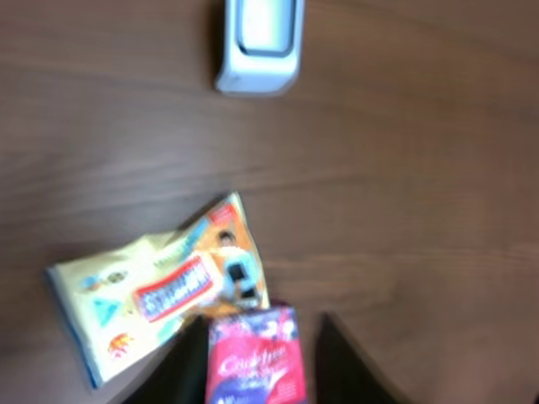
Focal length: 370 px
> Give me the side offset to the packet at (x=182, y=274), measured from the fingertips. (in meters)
It comes to 0.078 m to the left.
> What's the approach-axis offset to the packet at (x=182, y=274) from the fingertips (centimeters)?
24.5 cm in the pointing direction.
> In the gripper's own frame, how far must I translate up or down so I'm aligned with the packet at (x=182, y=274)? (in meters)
The gripper should go 0.167 m down.
